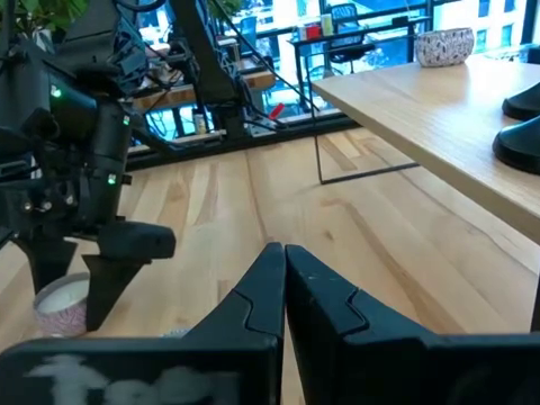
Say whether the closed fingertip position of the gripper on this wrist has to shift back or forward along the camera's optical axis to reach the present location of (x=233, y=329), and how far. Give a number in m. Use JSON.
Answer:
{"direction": "back", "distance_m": 0.049}

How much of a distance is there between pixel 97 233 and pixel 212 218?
0.647 feet

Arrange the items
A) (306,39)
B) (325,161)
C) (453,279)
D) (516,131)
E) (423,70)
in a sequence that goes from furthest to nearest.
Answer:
(306,39), (325,161), (423,70), (453,279), (516,131)

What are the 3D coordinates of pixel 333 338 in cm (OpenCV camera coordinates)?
(1.1, 2.4, 6.5)

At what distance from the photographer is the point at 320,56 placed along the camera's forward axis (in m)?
4.270

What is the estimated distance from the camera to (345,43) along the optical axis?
4.322m

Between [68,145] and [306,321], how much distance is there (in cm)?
29.5

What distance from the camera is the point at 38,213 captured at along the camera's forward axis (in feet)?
1.017

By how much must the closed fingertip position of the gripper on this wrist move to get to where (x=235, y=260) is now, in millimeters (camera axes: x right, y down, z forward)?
(-44, 46, 294)

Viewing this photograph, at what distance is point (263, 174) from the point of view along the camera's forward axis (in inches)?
23.84

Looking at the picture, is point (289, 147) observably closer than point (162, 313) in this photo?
No

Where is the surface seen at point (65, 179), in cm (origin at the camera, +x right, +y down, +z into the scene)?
(-17.2, -1.9, 30.0)

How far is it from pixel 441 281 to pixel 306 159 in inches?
13.86

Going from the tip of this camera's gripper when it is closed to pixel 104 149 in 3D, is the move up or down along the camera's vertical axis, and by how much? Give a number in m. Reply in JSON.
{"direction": "up", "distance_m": 0.065}

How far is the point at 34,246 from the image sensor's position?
339mm

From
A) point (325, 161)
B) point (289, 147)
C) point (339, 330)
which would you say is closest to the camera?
point (339, 330)

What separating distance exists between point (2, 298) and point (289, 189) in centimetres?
38.1

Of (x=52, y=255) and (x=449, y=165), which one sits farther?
(x=52, y=255)

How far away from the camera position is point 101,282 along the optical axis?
0.323 meters

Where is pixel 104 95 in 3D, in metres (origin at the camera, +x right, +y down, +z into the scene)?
(-0.153, -0.099, 0.330)

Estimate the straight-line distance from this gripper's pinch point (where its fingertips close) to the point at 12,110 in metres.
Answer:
0.264

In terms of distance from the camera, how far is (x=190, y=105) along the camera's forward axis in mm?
1718

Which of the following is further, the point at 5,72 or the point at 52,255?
the point at 52,255

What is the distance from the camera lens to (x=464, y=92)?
1.038ft

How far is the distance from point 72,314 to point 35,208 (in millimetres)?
98

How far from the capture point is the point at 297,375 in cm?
26.5

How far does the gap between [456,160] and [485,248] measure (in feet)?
0.675
